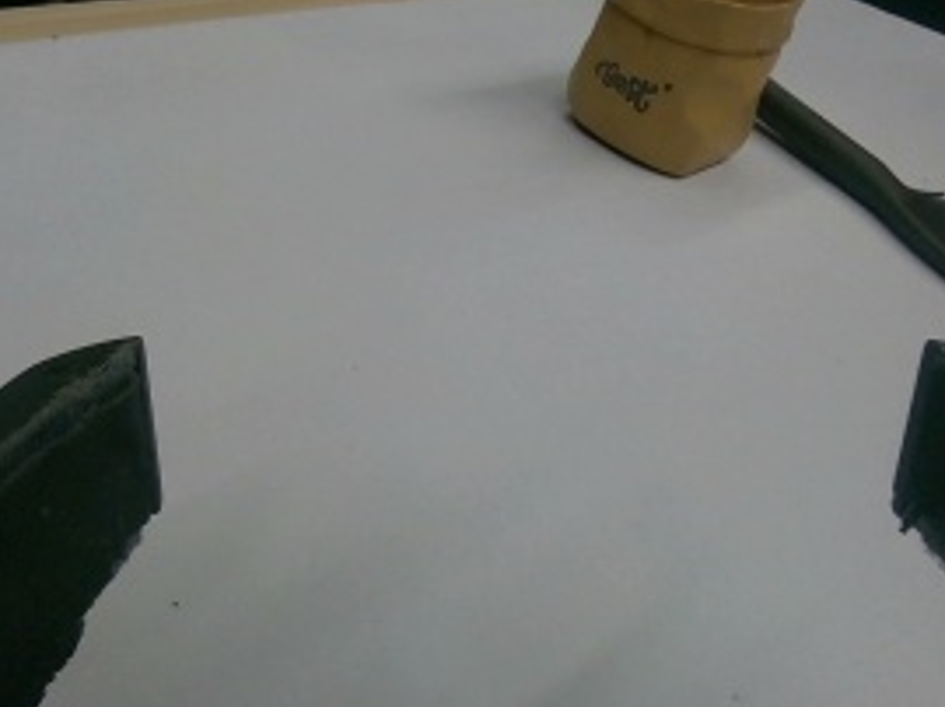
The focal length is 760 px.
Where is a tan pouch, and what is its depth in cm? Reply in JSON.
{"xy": [677, 61], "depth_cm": 30.6}
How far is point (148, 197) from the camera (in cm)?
26.9
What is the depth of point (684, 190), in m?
0.330
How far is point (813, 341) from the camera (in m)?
0.264
